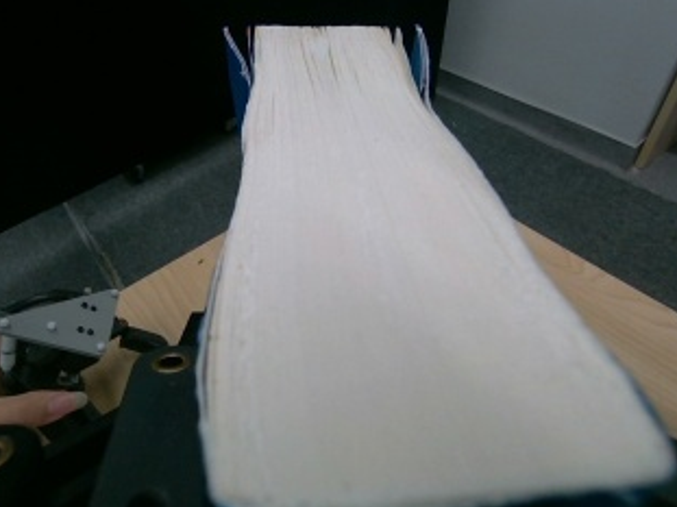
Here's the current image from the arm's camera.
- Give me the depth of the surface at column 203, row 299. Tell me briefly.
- I'd say 0.49 metres.
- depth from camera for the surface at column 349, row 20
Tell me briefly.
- I'd estimate 1.50 metres.
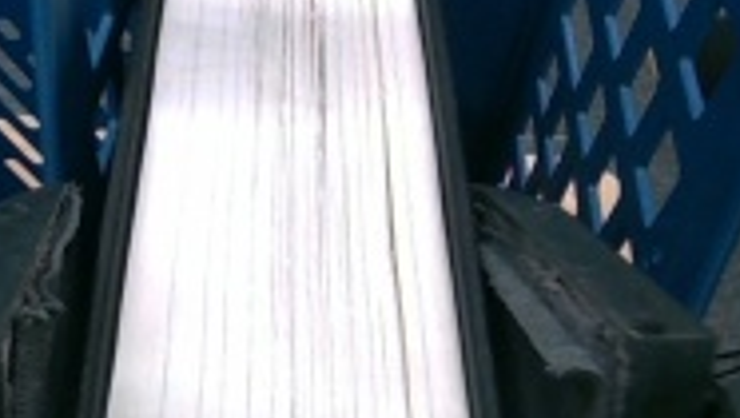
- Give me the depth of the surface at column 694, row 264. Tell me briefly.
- I'd say 0.12 metres.
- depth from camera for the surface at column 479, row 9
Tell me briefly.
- I'd estimate 0.21 metres.
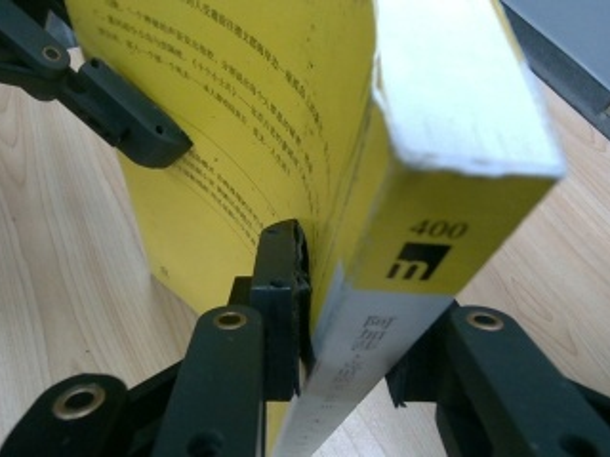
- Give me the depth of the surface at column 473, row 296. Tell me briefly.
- I'd say 0.29 metres.
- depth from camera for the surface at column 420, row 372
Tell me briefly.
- I'd estimate 0.08 metres.
